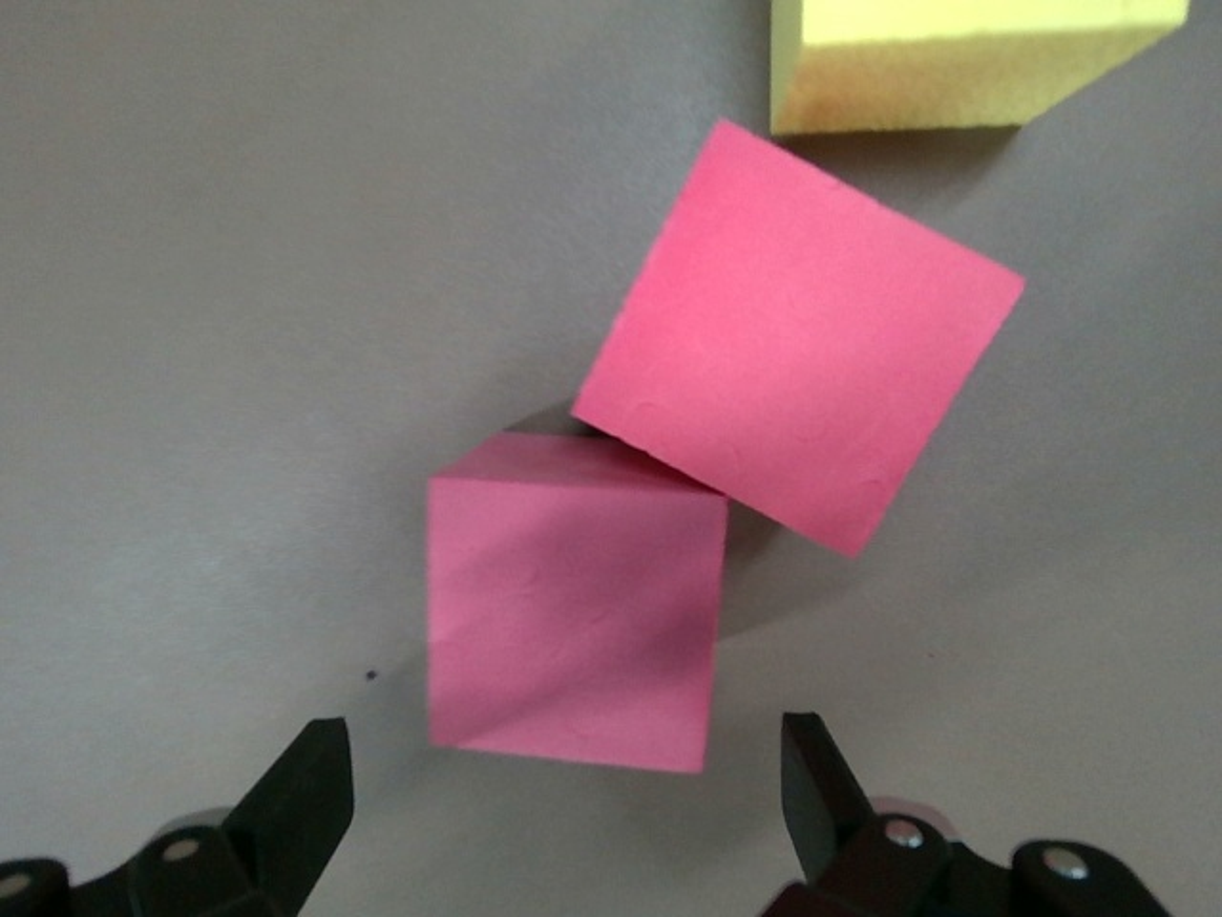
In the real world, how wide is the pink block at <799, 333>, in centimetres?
I'd put it at 6.0 centimetres.

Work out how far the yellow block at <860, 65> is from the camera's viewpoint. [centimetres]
Somewhere near 13.8 centimetres.

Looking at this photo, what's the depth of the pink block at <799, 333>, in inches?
Looks like 5.2 inches.

